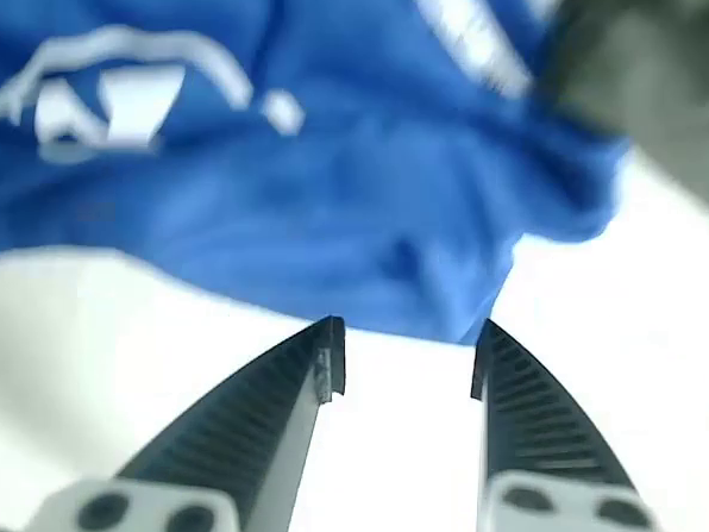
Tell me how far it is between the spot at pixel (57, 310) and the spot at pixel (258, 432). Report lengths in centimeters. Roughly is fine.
16
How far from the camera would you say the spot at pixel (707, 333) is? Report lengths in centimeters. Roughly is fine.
20
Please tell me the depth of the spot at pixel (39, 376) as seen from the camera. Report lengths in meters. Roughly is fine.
0.24
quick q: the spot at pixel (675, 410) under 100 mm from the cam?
Nope.
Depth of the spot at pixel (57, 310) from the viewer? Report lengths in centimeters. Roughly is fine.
22
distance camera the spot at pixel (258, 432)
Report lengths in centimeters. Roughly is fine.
10
